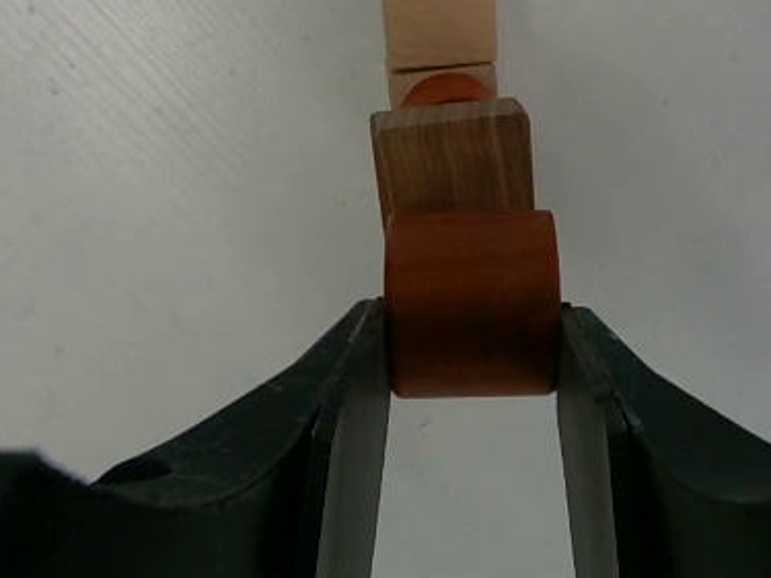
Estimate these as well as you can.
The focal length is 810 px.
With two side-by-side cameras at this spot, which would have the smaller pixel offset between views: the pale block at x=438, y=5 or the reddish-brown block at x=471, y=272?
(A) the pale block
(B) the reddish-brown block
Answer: A
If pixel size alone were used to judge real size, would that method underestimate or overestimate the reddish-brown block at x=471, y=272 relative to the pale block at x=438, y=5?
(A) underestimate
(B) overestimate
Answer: B
